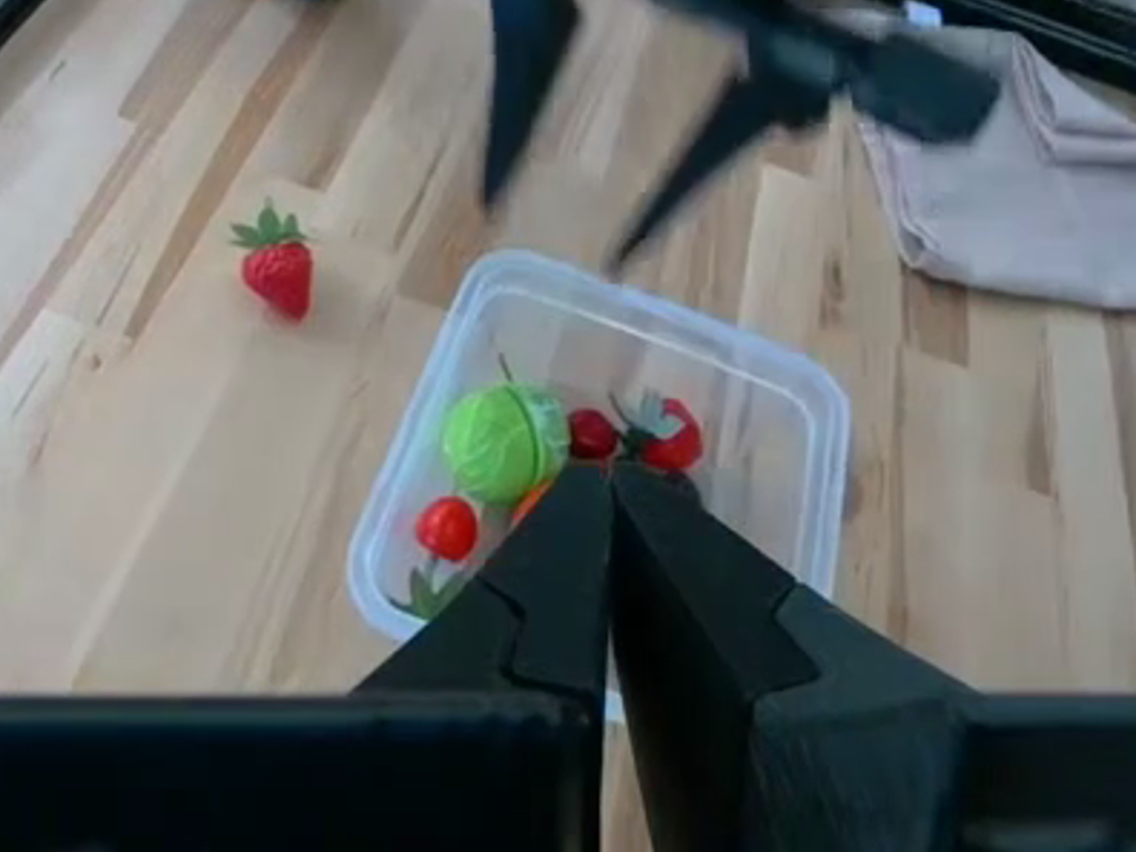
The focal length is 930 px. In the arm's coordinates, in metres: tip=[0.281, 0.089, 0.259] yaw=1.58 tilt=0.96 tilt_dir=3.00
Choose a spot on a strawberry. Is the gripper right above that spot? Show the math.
Strawberry: at (282, 271)
Spot straight below the gripper: (415, 820)
Gap right in the picture ≈ -0.079 m
Gap up in the picture ≈ 0.225 m
Picture right, in the arm's axes = (cos(yaw), sin(yaw)) = (cos(1.58), sin(1.58)) = (-0.009, 1.000)
Picture up, in the arm's axes = (-sin(yaw), cos(yaw)) = (-1.000, -0.009)
Move = gap right × picture right + gap up × picture up = -0.079 × (-0.009, 1.000) + 0.225 × (-1.000, -0.009) = (-0.224, -0.081) m
New position = tip + move = (0.281, 0.089) + (-0.224, -0.081) = (0.057, 0.008) m
Length of the move = √((-0.224)² + (-0.081)²) = 0.238 m
Lined up (within 0.02 m)? 0.238 ≥ 0.02, so no
